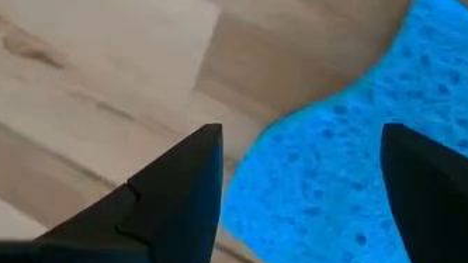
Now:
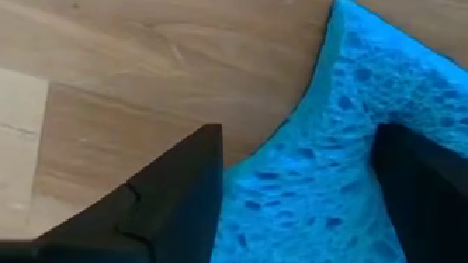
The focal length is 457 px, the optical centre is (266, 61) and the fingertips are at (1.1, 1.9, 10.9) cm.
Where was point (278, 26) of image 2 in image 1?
out of view
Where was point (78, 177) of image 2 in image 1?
[227, 82]
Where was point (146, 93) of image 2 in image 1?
[289, 30]
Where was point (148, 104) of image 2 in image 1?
[288, 38]
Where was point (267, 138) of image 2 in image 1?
[357, 77]
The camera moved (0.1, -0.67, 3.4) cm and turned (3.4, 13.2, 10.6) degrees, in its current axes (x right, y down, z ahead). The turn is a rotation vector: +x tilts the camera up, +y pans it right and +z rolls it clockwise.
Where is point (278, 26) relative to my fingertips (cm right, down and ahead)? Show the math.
Match in image 1: out of view, so can't triangulate
Depth ≈ 9.9 cm
Right of the camera = (x − centre x) × depth / focal length = (278 − 266) × 9.9 / 457 = 0.3 cm
Down from the camera = (y − centre y) × depth / focal length = (26 − 61) × 9.9 / 457 = -0.8 cm
Offset = (right, down, depth) − fingertips = (0.3, -0.8, 9.9) − (1.1, 1.9, 10.9) = (-0.8, -2.7, -1.0) cm
Between the fingers? no
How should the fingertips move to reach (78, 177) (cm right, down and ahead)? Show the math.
Match in image 1: (227, 82)
Lens distortion: small
Without the rotation = (227, 82) rotated by (-3.4, -13.2, -10.6) degrees = (124, 128)
Shift in y = 128 − 177 = -49 px
Pixels from centre = 128 − 61 = 67 px
Depth = (focal length × move down − pixels from centre × move ahead) / shift = (457 × (-0.67) − 67 × 3.4) / (-49) = (-306.19 − 227.8) / (-49) = -533.99 / (-49) = 10.9 cm
Right of the camera = (x − centre x) × depth / focal length = (78 − 266) × 10.9 / 457 = -4.5 cm
Down from the camera = (y − centre y) × depth / focal length = (177 − 61) × 10.9 / 457 = 2.8 cm
Offset = (right, down, depth) − fingertips = (-4.5, 2.8, 10.9) − (1.1, 1.9, 10.9) = (-5.6, 0.9, 0.0) cm
Between the fingers? no
